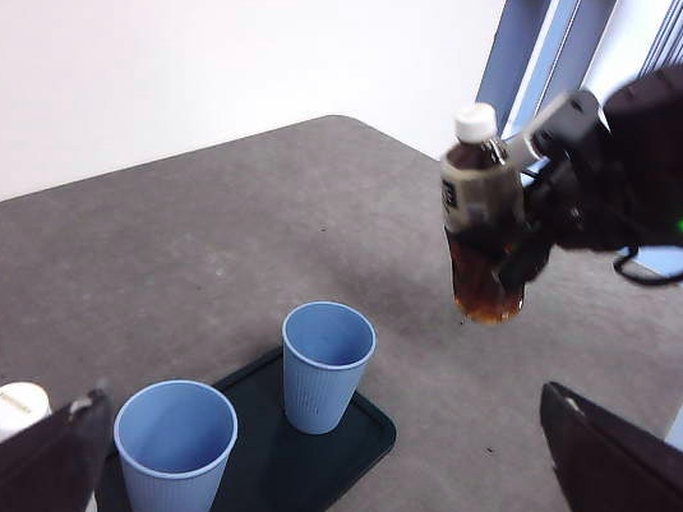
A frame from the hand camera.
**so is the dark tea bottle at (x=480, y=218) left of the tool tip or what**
Nope.

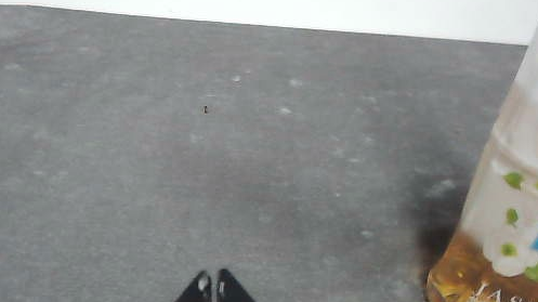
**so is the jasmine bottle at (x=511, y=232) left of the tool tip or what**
Nope.

